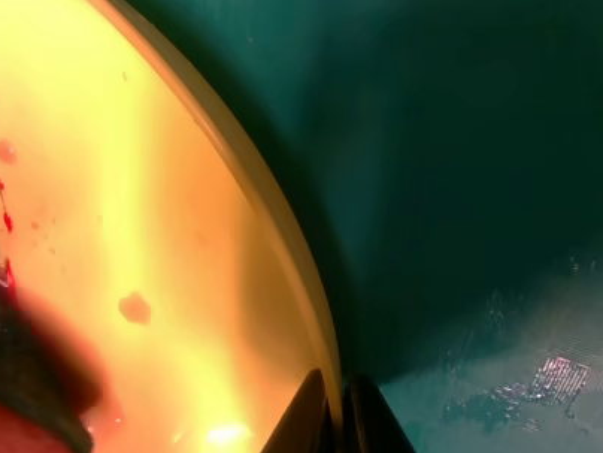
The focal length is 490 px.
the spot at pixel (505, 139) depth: 3 in
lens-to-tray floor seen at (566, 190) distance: 3 in
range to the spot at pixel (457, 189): 3 in
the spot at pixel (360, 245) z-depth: 3 in
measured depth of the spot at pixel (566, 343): 3 in
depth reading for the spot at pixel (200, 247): 4 in
